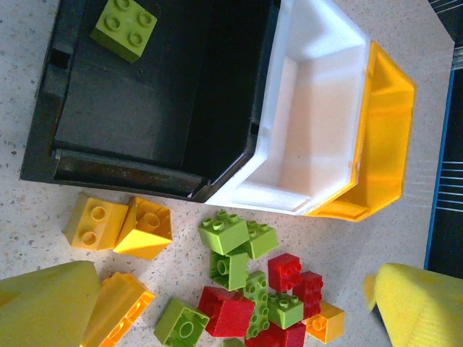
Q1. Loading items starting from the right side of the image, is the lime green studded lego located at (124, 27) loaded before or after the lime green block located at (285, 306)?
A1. after

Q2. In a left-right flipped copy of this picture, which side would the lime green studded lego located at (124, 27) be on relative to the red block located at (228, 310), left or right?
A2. right

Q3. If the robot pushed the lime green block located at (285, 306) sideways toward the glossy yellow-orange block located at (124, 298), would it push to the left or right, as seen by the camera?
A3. left

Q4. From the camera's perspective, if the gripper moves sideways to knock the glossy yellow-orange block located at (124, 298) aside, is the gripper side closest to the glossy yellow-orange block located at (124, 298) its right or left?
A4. left

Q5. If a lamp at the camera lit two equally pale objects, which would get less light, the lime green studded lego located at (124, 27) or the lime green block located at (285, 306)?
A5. the lime green block

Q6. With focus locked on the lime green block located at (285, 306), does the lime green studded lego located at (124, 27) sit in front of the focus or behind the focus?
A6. in front of the focus

